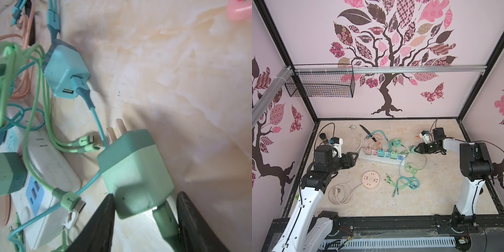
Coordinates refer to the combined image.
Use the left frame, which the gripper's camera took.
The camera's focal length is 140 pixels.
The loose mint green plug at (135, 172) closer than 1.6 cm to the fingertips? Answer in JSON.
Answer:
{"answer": false}
